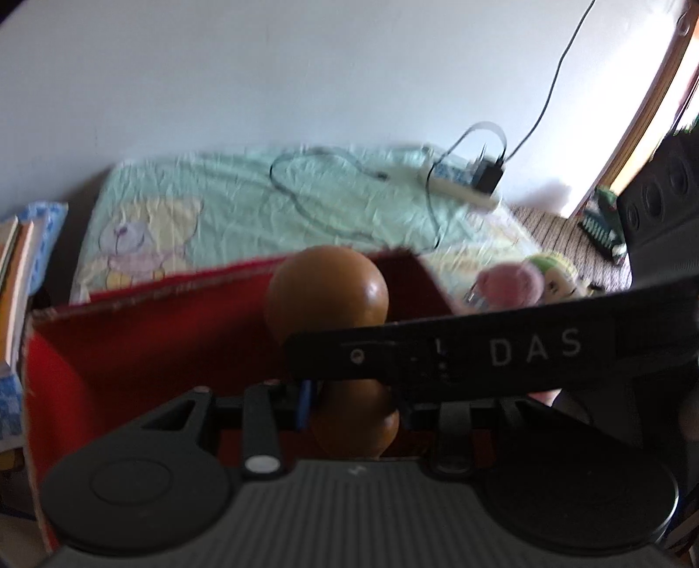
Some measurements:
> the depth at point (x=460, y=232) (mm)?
approximately 511 millimetres
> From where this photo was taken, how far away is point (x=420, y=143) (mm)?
approximately 663 millimetres
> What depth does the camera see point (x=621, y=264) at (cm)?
approximately 95.7 centimetres
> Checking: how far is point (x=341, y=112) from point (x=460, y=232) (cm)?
approximately 30.9 centimetres
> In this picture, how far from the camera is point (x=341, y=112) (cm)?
approximately 53.8 centimetres
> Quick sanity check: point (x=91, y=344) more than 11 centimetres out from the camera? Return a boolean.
true
